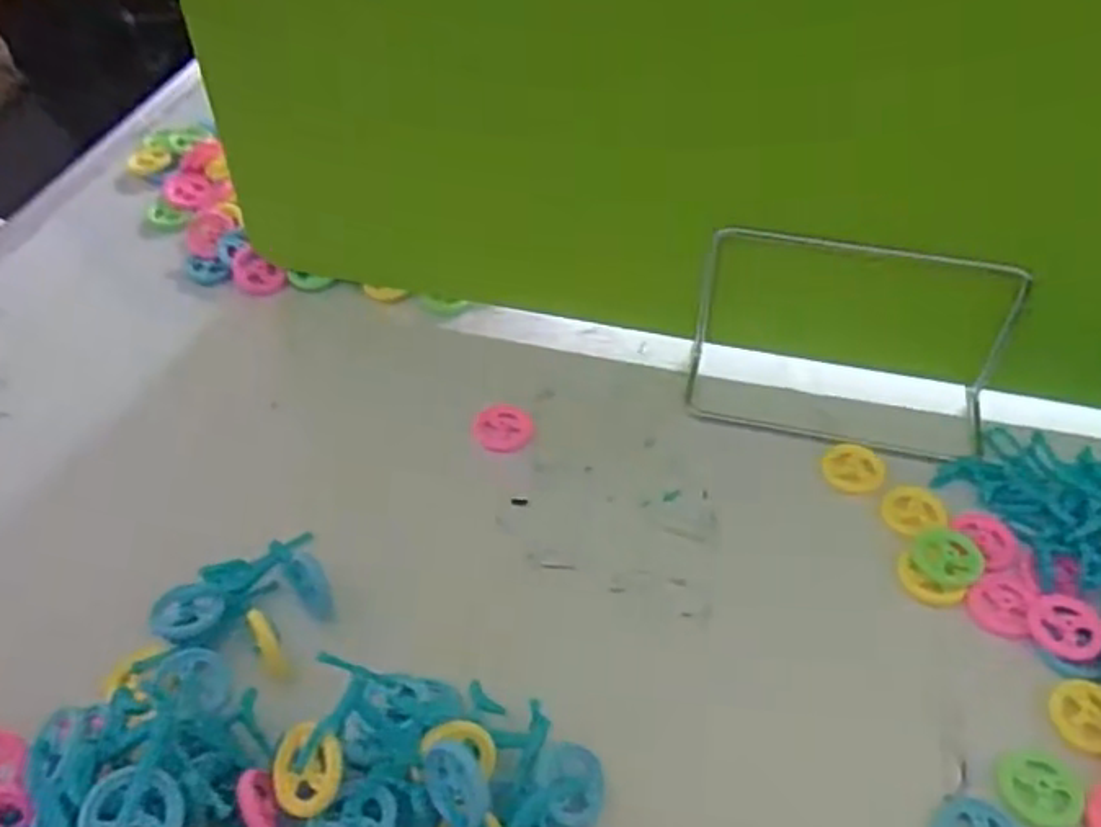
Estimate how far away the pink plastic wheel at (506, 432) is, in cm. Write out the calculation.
Edges: (471, 428), (534, 428)
Physical span: about 3.2 cm
Apparent span = 534 - 471 = 63 px
Focal length: about 920 px
Distance = focal length * physical span / apparent span = 920 * 3.2 / 63 = 46.7 cm
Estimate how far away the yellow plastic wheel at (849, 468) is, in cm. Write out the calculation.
Edges: (820, 468), (886, 468)
Physical span: about 3.2 cm
Apparent span = 886 - 820 = 66 px
Distance = focal length * physical span / apparent span = 920 * 3.2 / 66 = 44.6 cm
